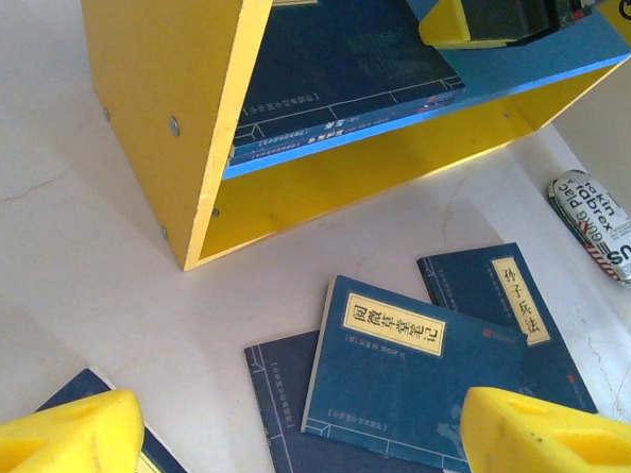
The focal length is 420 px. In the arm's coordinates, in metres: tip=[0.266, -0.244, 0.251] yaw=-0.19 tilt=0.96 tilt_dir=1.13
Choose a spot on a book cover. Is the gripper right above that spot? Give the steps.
Book cover: at (487, 284)
Where the gripper would land: (192, 448)
Gap right in the picture: about 0.276 m
Gap up in the picture: about 0.152 m
Picture right, in the arm's axes = (cos(yaw), sin(yaw)) = (cos(-0.19), sin(-0.19)) = (0.982, -0.189)
Picture up, in the arm's axes = (-sin(yaw), cos(yaw)) = (0.189, 0.982)
Move = gap right * picture right + gap up * picture up = 0.276 * (0.982, -0.189) + 0.152 * (0.189, 0.982) = (0.300, 0.097) m
Target = tip + move = (0.266, -0.244) + (0.300, 0.097) = (0.566, -0.147) m
Length of the move = sqrt(0.300^2 + 0.097^2) = 0.315 m
Lined up (within 0.02 m)? 0.315 >= 0.02, so no
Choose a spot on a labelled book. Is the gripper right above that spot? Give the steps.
Labelled book: at (344, 66)
Where the gripper would land: (192, 448)
Gap right in the picture: about 0.052 m
Gap up in the picture: about 0.206 m
Picture right, in the arm's axes = (cos(yaw), sin(yaw)) = (cos(-0.19), sin(-0.19)) = (0.982, -0.189)
Picture up, in the arm's axes = (-sin(yaw), cos(yaw)) = (0.189, 0.982)
Move = gap right * picture right + gap up * picture up = 0.052 * (0.982, -0.189) + 0.206 * (0.189, 0.982) = (0.090, 0.192) m
Target = tip + move = (0.266, -0.244) + (0.090, 0.192) = (0.356, -0.052) m
Length of the move = sqrt(0.090^2 + 0.192^2) = 0.212 m
Lined up (within 0.02 m)? 0.212 >= 0.02, so no
